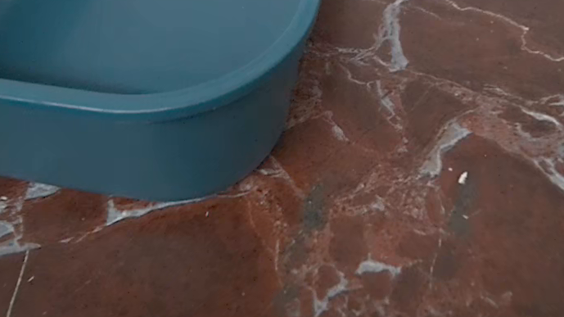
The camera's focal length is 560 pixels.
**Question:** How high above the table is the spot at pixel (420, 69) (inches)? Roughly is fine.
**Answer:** It's 0 inches up.

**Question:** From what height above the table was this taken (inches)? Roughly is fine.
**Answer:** It's 7 inches up.

